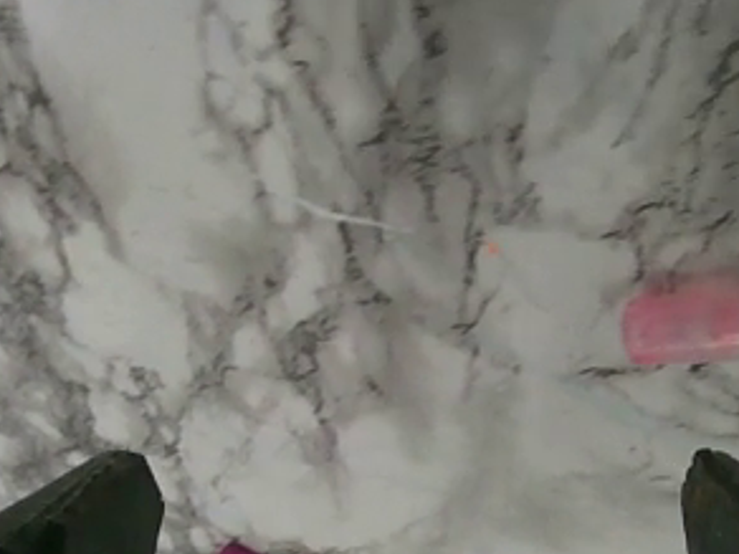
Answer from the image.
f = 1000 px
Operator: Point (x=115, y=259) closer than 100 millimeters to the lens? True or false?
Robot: false
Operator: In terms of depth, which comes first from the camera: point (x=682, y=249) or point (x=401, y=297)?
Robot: point (x=682, y=249)
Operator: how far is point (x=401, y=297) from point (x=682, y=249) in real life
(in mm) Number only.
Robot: 65
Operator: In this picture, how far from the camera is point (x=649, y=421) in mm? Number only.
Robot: 201
